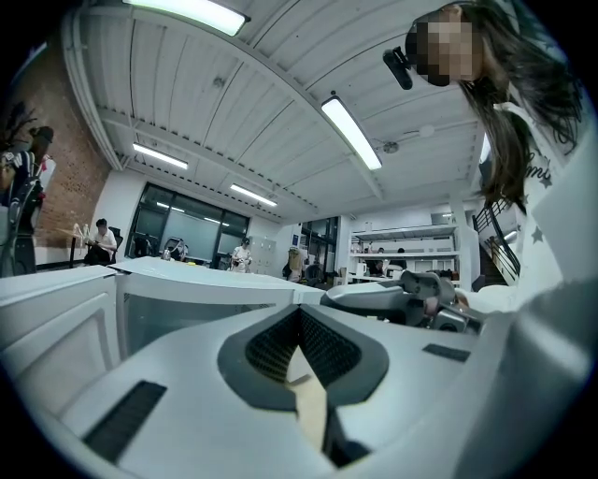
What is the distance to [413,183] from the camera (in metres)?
2.448

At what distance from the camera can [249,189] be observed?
3.234 metres

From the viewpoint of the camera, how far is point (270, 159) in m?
2.544

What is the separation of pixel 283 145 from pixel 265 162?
62.5 cm

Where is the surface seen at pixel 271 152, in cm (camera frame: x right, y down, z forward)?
(-51.4, -159.3, 234.2)

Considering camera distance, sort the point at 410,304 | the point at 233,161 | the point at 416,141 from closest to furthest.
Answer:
the point at 410,304, the point at 416,141, the point at 233,161

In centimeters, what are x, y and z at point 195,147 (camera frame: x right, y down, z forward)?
(-200.2, -176.1, 208.2)

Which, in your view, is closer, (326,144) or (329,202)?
(326,144)

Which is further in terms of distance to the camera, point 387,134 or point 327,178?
point 327,178

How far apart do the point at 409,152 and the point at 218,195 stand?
15.997 feet

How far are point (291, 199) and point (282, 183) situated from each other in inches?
22.79

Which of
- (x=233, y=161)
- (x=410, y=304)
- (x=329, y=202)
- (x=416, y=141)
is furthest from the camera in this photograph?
(x=329, y=202)

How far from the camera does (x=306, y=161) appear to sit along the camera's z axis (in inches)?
98.09

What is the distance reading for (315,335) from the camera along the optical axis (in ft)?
0.271

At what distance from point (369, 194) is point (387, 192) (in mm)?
434

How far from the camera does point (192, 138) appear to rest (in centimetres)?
194.0

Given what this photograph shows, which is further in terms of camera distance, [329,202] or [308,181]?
[329,202]

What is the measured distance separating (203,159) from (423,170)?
14.102 ft

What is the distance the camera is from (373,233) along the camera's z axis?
273.9 centimetres

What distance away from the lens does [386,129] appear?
4.954 feet

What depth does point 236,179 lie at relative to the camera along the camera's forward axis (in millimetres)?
3197

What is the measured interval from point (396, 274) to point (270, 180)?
3.426 meters

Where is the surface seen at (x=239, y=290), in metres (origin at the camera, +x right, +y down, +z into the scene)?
(-0.109, 0.095, 0.237)
